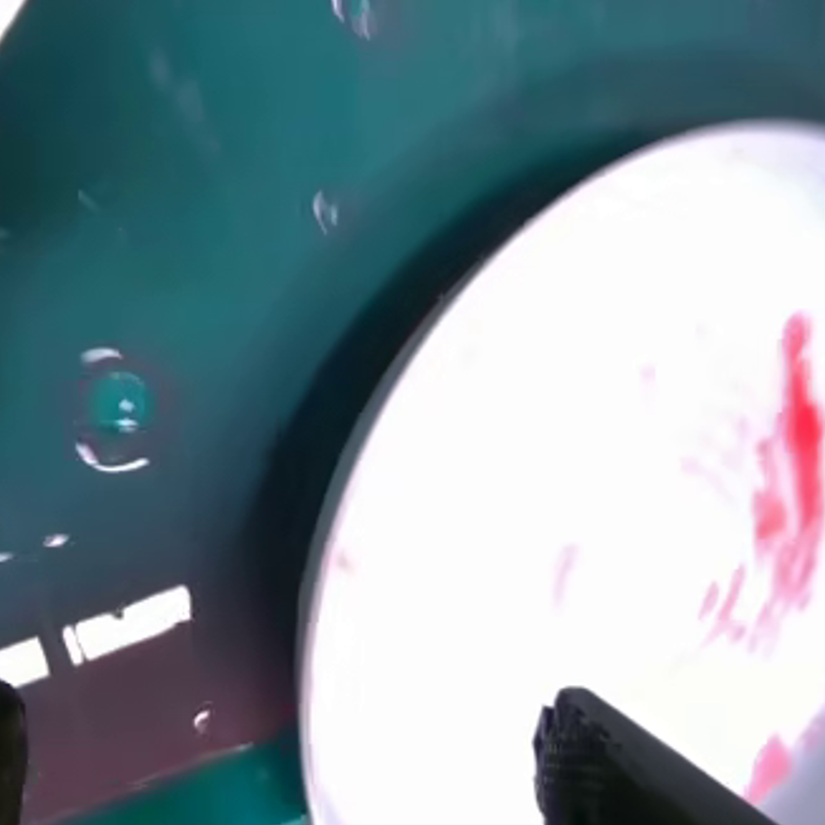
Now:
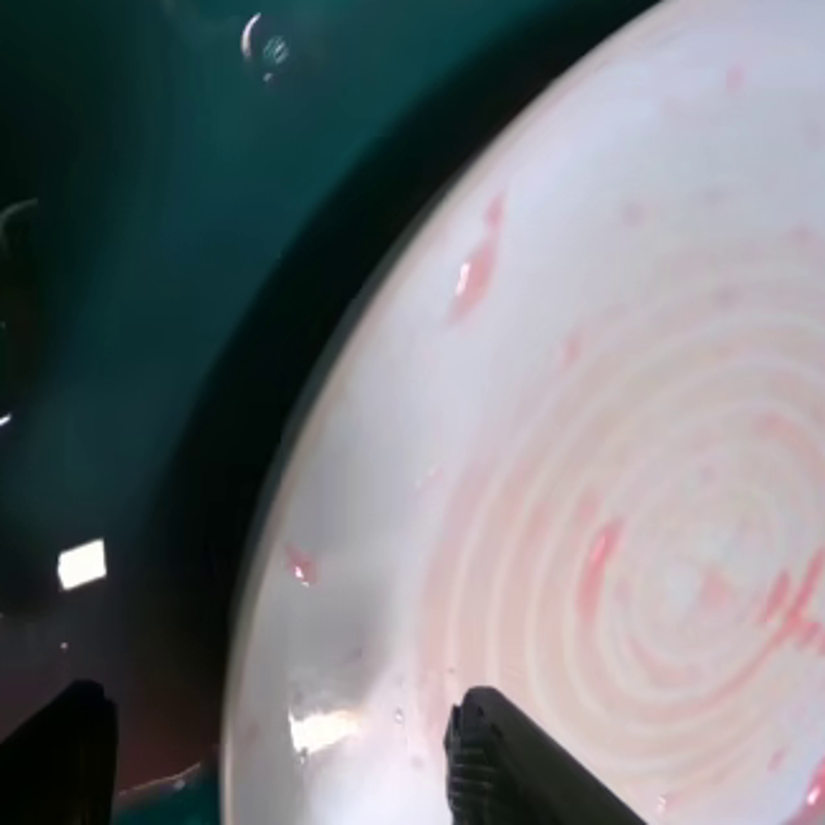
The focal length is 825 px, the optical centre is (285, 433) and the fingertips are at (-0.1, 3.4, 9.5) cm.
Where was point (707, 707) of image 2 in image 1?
[662, 690]
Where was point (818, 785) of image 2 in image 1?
[760, 769]
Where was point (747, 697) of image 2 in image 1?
[694, 683]
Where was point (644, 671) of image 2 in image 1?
[609, 658]
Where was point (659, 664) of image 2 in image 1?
[620, 652]
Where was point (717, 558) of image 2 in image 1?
[659, 570]
